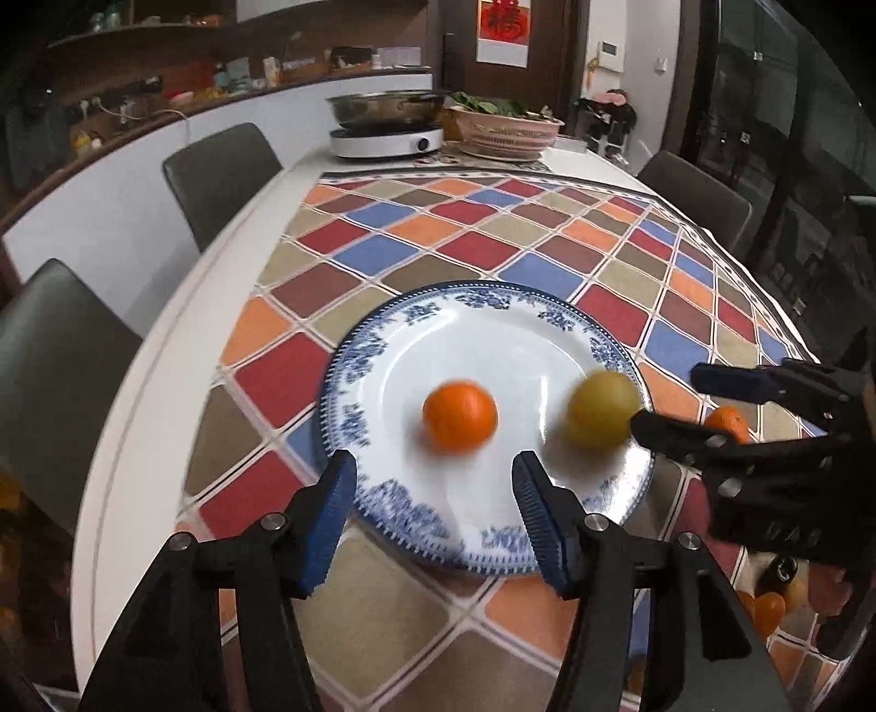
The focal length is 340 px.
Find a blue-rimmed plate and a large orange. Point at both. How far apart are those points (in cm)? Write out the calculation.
Blue-rimmed plate: at (512, 339), depth: about 24.3 cm
Large orange: at (460, 419), depth: about 16.3 cm
Offset across the image: about 6.5 cm
Depth offset = 24.3 - 16.3 = 8.0 cm
Straight-line distance = sqrt(offset across the image^2 + depth offset^2) = sqrt(6.5^2 + 8.0^2) = 10.3 cm
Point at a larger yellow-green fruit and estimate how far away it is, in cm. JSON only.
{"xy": [603, 404], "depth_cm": 16.1}
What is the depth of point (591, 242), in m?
0.36
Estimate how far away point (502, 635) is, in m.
0.12
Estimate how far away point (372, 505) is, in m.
0.15
